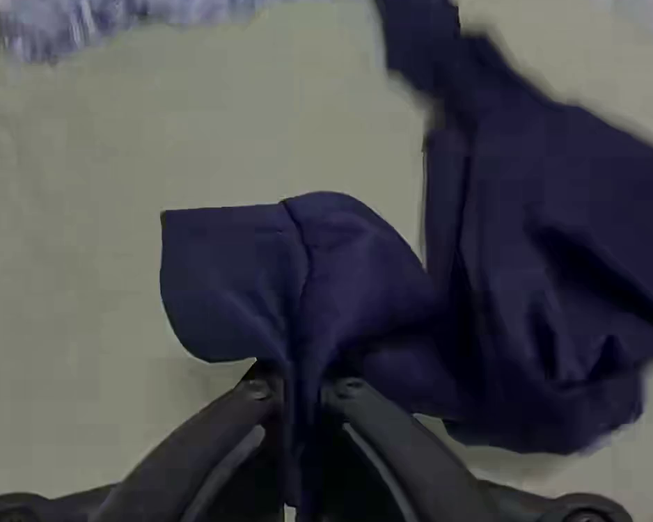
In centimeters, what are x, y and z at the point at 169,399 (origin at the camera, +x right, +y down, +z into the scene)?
(-8.9, 8.4, 21.2)

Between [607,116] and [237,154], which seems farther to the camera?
[607,116]

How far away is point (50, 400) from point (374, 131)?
1.076ft

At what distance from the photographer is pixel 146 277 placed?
25.2 centimetres

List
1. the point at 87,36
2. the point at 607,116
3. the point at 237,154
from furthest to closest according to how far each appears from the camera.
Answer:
1. the point at 87,36
2. the point at 607,116
3. the point at 237,154

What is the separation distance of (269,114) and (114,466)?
30.9cm

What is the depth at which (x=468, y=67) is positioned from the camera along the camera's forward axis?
0.371 meters

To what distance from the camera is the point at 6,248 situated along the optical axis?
0.254 metres

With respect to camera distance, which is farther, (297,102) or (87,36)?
(87,36)

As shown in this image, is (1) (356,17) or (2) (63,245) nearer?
(2) (63,245)

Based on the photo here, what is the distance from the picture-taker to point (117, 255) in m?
0.260

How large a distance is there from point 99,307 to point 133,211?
8.2 cm

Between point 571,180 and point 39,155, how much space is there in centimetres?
48.1

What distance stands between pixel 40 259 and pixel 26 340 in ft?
0.220

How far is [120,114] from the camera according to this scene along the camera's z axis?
343mm

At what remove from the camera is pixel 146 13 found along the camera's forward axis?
0.453 m

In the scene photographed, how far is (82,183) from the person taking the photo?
29.3 cm

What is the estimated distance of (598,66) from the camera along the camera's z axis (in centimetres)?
43.7

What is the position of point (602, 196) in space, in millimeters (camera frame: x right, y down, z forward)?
(221, -43, 265)

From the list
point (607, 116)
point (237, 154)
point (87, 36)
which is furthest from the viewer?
point (87, 36)

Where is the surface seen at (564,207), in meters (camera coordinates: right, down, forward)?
(0.176, -0.033, 0.257)

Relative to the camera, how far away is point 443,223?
0.270 metres

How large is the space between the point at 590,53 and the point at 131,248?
2.123 ft
